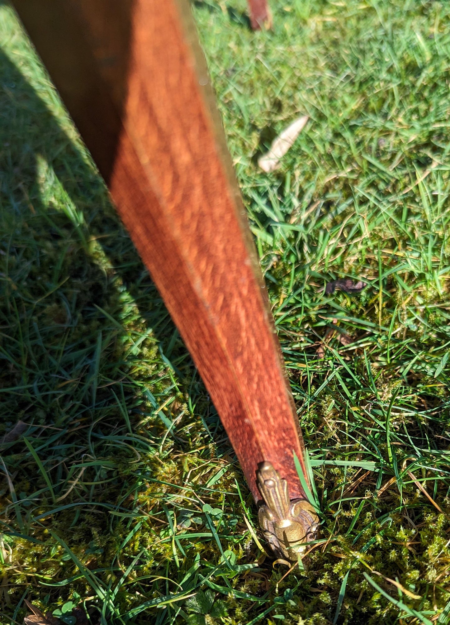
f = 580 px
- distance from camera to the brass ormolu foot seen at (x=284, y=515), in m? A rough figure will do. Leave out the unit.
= 0.31
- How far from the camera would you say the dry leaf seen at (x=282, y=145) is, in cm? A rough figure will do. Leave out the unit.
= 53
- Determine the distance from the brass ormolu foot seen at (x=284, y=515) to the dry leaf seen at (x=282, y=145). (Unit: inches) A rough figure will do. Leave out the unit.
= 13
